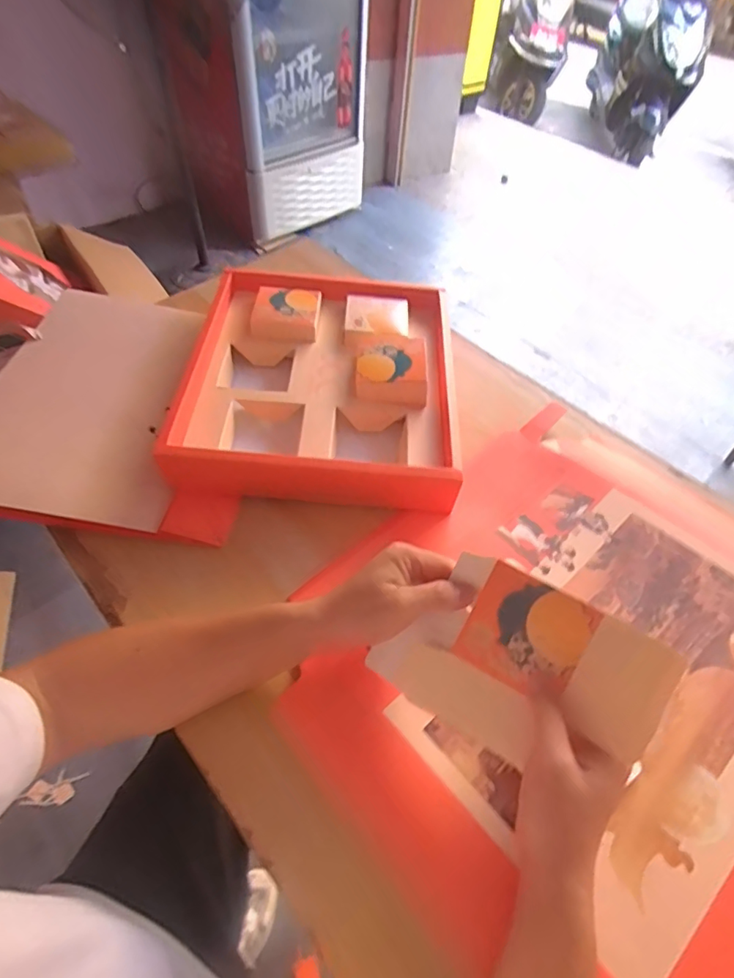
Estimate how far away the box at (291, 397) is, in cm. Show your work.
Edge pixels: (154, 451), (459, 453)
Actual size ≈ 38.9 cm
Size in the image = sqrt((459 - 154)^2 + (453 - 451)^2) = 305 px
Focal length ≈ 530 px
Distance = focal length * actual size / size in the image = 530 * 38.9 / 305 = 67.6 cm
